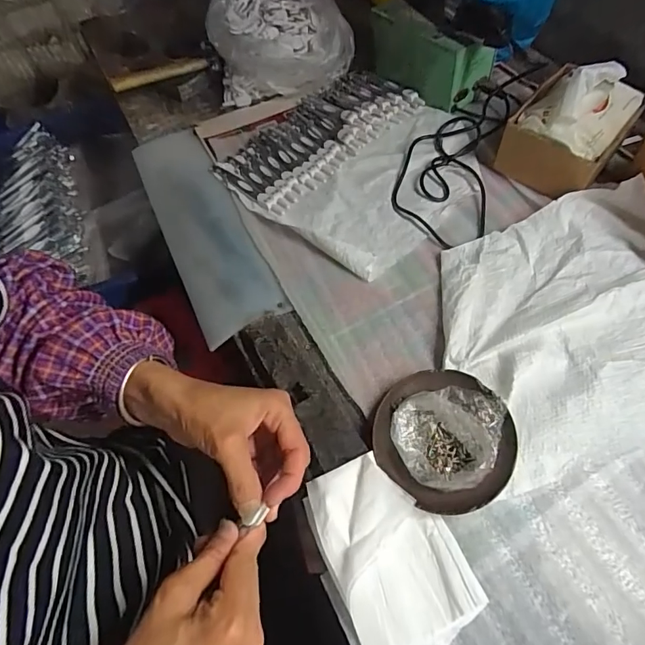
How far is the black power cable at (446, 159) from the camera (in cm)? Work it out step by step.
Opposite edges: (511, 76), (445, 250)
True size ≈ 24.1 cm
Size in pixels = √((511 − 445)² + (250 − 76)²) = 186 px
Focal length ≈ 450 px
Distance from the camera = focal length × true size / size in pixels = 450 × 24.1 / 186 = 58.3 cm
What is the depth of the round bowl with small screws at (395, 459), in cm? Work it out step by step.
Opposite edges: (371, 442), (518, 442)
True size ≈ 12.2 cm
Size in pixels = 518 − 371 = 147 px
Distance from the camera = focal length × true size / size in pixels = 450 × 12.2 / 147 = 37.3 cm
